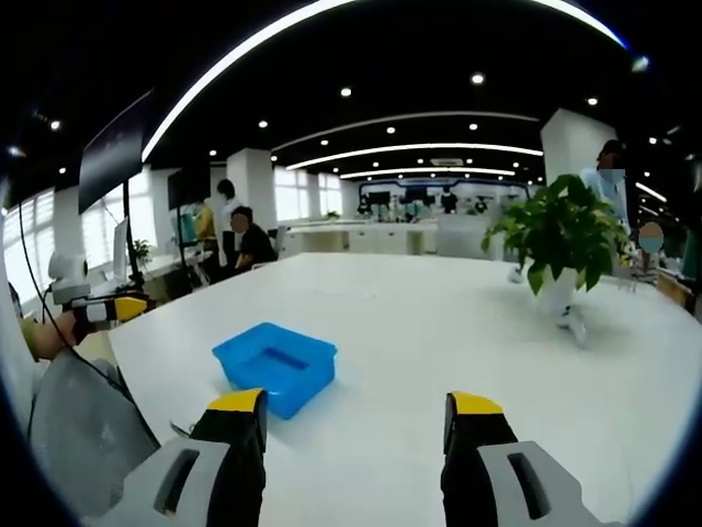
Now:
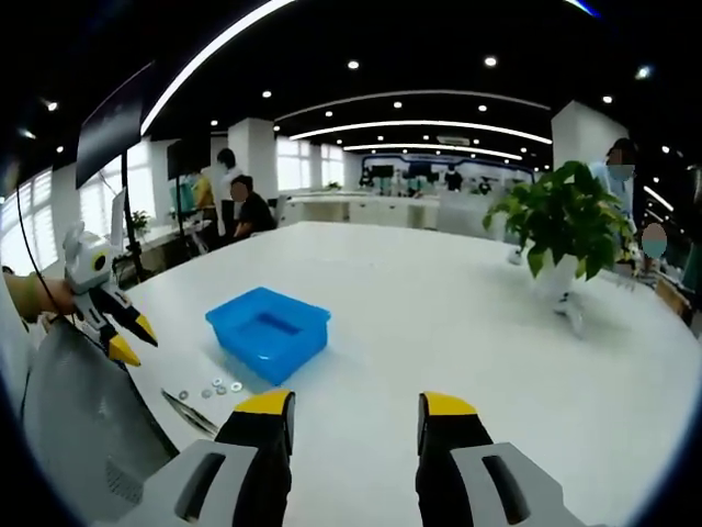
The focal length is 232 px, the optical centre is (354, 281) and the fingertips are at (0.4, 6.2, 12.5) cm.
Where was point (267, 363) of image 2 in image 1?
[276, 399]
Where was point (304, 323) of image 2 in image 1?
[311, 357]
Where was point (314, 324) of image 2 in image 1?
[321, 358]
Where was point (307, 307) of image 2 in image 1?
[314, 342]
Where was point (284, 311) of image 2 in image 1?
[291, 346]
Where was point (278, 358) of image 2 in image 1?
[287, 393]
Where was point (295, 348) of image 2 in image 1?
[303, 383]
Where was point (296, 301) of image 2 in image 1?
[302, 336]
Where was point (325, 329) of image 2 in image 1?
[332, 364]
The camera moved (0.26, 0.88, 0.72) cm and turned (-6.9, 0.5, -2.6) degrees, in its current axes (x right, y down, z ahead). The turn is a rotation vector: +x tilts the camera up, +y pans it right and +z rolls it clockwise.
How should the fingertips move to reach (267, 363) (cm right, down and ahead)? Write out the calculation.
Match in image 1: (276, 399)
Lens distortion: too large to triangulate
Depth ≈ 23.5 cm
Right of the camera ≈ -9.8 cm
Down from the camera ≈ 9.2 cm
From the fingertips = (right, down, depth) − fingertips = (-9.8, 9.2, 23.5) − (0.4, 6.2, 12.5) = (-10.2, 3.0, 11.0) cm
Would closing now pinch that exact spot? no
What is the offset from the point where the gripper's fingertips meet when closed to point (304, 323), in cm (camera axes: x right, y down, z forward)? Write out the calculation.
Match in image 1: (311, 357)
Lens distortion: small
Without the rotation = (311, 357) rotated by (6.9, -0.5, 2.6) degrees = (308, 325)
Disparity in x = 308 − 304 = 4 px, too small to triangulate
Depth ≈ 34.8 cm
Right of the camera ≈ -7.7 cm
Down from the camera ≈ 6.4 cm
From the fingertips = (right, down, depth) − fingertips = (-7.7, 6.4, 34.8) − (0.4, 6.2, 12.5) = (-8.1, 0.2, 22.3) cm
Would closing now pinch that exact spot? no
